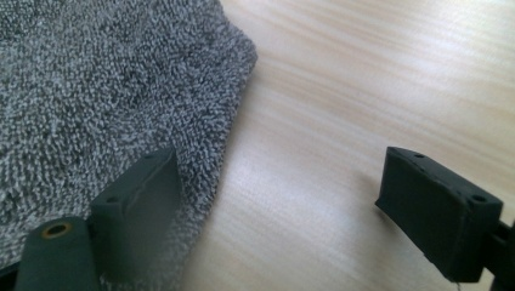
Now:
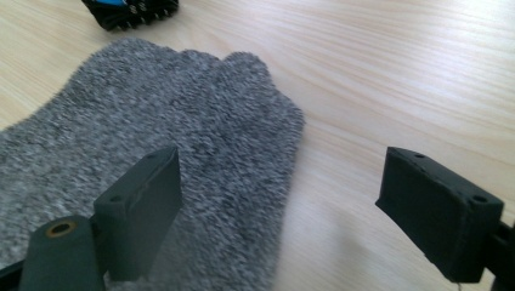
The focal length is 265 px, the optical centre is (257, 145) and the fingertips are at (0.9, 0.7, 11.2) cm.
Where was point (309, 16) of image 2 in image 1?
out of view
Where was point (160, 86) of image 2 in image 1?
[94, 14]
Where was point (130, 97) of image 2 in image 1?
[57, 24]
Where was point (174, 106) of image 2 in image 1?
[105, 31]
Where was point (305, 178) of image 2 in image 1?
[253, 115]
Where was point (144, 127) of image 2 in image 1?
[67, 51]
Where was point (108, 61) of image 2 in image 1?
out of view
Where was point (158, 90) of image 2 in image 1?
[90, 17]
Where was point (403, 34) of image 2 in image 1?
out of view
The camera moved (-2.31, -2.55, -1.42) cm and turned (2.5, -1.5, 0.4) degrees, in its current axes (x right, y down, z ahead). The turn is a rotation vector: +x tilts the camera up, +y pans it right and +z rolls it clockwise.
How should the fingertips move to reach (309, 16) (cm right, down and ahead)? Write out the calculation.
In image 1: out of view, so can't triangulate
Depth by eye ≈ 20.8 cm
Right of the camera = (x − centre x) × depth ÷ focal length = (309 − 257) × 20.8 ÷ 265 = 4.1 cm
Down from the camera = (y − centre y) × depth ÷ focal length = (16 − 145) × 20.8 ÷ 265 = -10.1 cm
From the fingertips = (right, down, depth) − fingertips = (4.1, -10.1, 20.8) − (0.9, 0.7, 11.2) = (3.2, -10.8, 9.6) cm
Between the fingers? no
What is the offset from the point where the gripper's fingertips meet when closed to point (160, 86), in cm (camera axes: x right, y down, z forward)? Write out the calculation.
In image 1: (94, 14)
Lens distortion: small
Corrected for the turn = (94, 14) rotated by (-2.5, 1.5, -0.4) degrees = (106, 31)
Parallax in y = 31 − 86 = -55 px
Pixels from centre = 31 − 145 = -114 px
Depth = (focal length × move down − pixels from centre × move ahead) ÷ parallax = (265 × (-2.55) − (-114) × (-1.42)) ÷ (-55) = (-675.75 − 161.88) ÷ (-55) = -837.63 ÷ (-55) = 15.2 cm
Right of the camera = (x − centre x) × depth ÷ focal length = (160 − 257) × 15.2 ÷ 265 = -5.6 cm
Down from the camera = (y − centre y) × depth ÷ focal length = (86 − 145) × 15.2 ÷ 265 = -3.4 cm
From the fingertips = (right, down, depth) − fingertips = (-5.6, -3.4, 15.2) − (0.9, 0.7, 11.2) = (-6.5, -4.1, 4.0) cm
Between the fingers? no
